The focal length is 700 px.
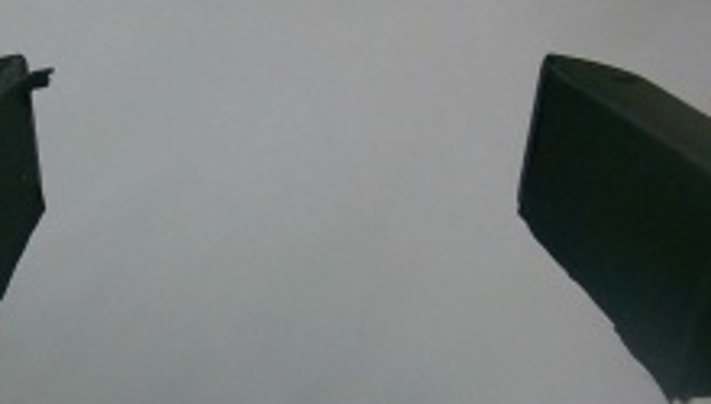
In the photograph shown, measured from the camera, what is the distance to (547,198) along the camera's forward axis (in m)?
0.108

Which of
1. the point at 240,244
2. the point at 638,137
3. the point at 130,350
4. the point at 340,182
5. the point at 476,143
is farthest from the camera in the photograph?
the point at 476,143

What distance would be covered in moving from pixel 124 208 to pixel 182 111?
0.150ft

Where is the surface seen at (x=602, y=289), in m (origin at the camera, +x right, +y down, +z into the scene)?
(0.032, 0.011, 0.100)

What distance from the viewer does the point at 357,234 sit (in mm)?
221

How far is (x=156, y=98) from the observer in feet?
0.778

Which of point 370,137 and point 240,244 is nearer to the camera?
point 240,244

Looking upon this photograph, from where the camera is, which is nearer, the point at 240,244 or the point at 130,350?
the point at 130,350

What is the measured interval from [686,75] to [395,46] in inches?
4.75

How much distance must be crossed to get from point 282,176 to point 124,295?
65 mm

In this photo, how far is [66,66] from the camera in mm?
237

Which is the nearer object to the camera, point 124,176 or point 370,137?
point 124,176

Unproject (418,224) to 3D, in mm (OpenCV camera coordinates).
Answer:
(19, 7, 228)

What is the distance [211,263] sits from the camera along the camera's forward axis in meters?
0.202

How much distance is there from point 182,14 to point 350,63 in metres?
0.070

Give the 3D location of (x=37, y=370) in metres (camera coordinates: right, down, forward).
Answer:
(-0.080, 0.043, 0.171)

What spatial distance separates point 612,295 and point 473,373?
0.107 m

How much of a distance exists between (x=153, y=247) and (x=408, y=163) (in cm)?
9.1

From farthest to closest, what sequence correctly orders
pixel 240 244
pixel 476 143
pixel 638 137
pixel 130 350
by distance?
1. pixel 476 143
2. pixel 240 244
3. pixel 130 350
4. pixel 638 137

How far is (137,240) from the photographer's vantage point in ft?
0.658

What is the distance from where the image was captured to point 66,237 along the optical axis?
0.195m

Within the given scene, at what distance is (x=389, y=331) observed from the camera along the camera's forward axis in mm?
202

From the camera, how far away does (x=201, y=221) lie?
210mm
